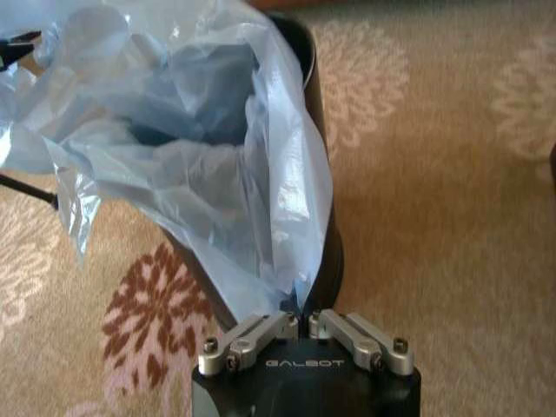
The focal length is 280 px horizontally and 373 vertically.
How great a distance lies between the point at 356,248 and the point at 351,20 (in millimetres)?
582

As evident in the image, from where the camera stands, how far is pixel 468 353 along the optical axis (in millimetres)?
342

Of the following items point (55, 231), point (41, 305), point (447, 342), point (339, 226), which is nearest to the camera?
point (447, 342)

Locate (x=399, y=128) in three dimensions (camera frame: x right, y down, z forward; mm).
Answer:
(232, -126, 553)

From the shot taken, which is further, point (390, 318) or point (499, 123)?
point (499, 123)

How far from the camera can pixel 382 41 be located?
71.4 cm

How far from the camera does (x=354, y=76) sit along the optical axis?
0.67 meters

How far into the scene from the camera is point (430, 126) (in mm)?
535

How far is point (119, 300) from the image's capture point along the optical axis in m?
0.51

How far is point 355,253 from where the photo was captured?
0.45m

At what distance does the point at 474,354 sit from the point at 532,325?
0.237 feet

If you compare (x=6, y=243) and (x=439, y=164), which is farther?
(x=6, y=243)

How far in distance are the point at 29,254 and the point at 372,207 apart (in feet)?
2.44

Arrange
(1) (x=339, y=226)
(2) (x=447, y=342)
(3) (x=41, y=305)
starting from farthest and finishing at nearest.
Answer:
(3) (x=41, y=305)
(1) (x=339, y=226)
(2) (x=447, y=342)

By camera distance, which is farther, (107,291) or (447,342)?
(107,291)

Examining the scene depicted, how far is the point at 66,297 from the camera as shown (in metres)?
0.55

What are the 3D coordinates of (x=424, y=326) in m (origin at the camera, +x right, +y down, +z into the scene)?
(0.188, 0.111, 0.369)

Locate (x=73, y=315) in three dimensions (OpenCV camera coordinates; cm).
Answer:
(-38.2, 14.1, 51.7)

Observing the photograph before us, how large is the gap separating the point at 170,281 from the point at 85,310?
0.17m

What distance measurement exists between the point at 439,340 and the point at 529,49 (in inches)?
20.34

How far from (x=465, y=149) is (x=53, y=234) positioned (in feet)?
2.85

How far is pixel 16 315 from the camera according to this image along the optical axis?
551 millimetres

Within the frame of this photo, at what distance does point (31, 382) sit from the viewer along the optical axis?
0.47m
